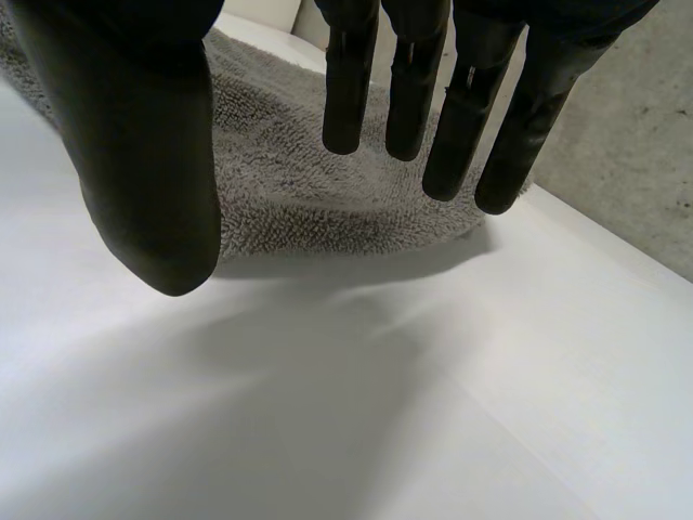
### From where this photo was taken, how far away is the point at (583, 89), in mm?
Around 597 millimeters.

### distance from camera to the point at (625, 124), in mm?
Around 572 millimeters.

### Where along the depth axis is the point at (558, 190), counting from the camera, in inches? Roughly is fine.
Around 25 inches.

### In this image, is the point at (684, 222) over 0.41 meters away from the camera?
Yep.

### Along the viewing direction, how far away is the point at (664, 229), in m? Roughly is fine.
Around 0.56 meters.

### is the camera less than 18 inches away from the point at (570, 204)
Nope.

